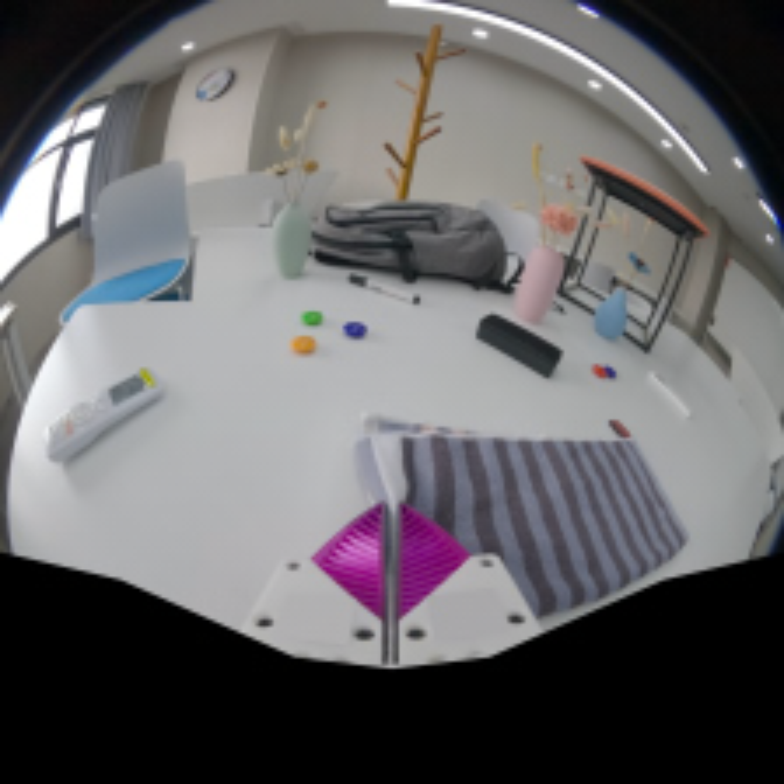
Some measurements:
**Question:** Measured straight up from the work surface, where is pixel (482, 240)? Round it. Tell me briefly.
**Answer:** Its height is 11cm.

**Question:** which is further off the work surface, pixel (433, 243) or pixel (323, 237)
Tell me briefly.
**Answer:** Pixel (433, 243) is higher.

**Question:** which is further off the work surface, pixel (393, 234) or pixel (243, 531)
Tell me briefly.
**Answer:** Pixel (393, 234) is higher.

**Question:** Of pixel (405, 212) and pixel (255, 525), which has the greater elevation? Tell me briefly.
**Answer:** Pixel (405, 212) is higher.

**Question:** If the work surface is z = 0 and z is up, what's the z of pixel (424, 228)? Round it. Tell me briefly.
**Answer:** It's 11cm up.

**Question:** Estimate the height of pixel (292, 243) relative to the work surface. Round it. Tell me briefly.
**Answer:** It's 7cm up.

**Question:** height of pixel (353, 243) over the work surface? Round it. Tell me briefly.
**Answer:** Its height is 6cm.

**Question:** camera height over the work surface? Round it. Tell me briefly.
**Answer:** The camera is at 20cm.

